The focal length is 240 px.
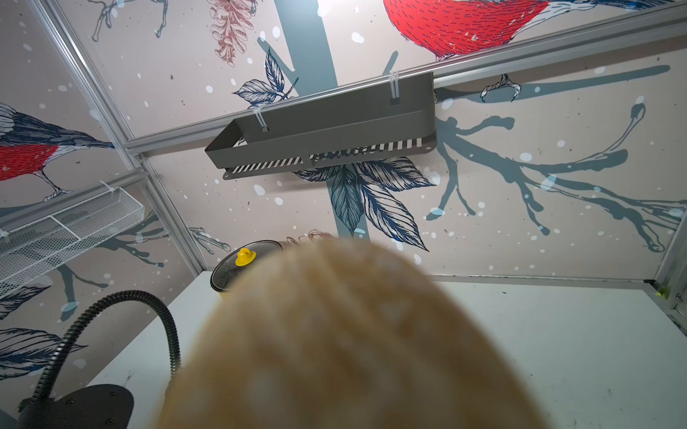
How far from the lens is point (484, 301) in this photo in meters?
0.498

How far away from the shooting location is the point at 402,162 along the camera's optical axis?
0.520 meters

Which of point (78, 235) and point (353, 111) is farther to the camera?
point (78, 235)

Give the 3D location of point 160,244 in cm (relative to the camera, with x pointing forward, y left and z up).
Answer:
(76.9, 57.8, -9.7)

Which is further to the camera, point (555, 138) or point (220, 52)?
point (220, 52)

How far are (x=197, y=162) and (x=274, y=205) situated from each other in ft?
0.805

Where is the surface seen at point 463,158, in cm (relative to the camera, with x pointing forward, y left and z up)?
(48.0, -24.3, 9.9)

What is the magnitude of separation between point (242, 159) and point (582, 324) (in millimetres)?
654

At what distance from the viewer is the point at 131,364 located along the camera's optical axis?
0.563 metres

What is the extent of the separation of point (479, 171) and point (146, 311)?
0.964m

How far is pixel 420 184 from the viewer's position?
53.0 cm

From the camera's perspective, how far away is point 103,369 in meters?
0.570

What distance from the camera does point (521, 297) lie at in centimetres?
48.8

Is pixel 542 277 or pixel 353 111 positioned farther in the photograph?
pixel 542 277

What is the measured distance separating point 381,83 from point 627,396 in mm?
552

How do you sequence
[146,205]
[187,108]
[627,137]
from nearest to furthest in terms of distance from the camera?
1. [627,137]
2. [187,108]
3. [146,205]

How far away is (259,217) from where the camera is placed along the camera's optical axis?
0.708 meters

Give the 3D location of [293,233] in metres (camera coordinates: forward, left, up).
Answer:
(0.700, 0.141, -0.058)

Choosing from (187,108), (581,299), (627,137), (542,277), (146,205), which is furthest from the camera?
(146,205)

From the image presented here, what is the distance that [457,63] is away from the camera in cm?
36.9

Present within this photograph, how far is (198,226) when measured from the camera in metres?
0.799

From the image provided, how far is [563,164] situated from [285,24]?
56.9 cm

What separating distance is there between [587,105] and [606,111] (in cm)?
2.8
